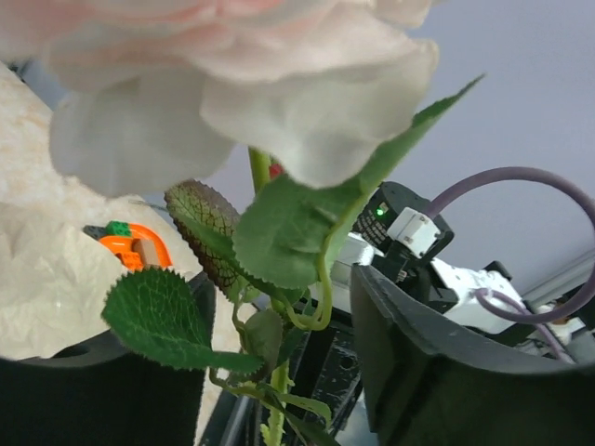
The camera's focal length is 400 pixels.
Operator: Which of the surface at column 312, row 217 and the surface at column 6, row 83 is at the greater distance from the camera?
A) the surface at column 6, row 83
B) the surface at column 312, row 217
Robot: A
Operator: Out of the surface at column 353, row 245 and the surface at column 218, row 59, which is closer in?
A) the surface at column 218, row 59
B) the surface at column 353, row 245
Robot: A
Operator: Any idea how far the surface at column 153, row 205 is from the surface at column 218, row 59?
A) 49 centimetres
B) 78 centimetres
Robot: B
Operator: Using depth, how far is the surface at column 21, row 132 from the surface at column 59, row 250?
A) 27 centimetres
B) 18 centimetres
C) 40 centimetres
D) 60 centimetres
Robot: A
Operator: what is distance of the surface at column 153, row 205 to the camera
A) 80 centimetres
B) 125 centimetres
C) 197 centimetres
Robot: A
